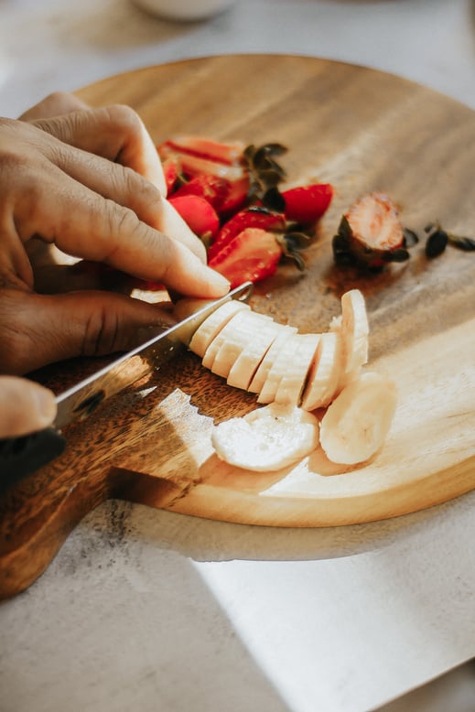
Ranking the banana slice at (266, 437) and the sliced strawberry at (208, 148) by distance from the camera, which comes out farther?
the sliced strawberry
distance camera the strawberry at (255, 255)
Roughly is fine. Say it as you would aloud.
thirty-nine centimetres
how far away is point (136, 255) from the camera in this shot
Roughly is fine. Say it as you would aloud.
thirty-five centimetres
How far back from the lens is point (253, 490)? Roughly is fine. Say it as you would aloud.
thirty-three centimetres
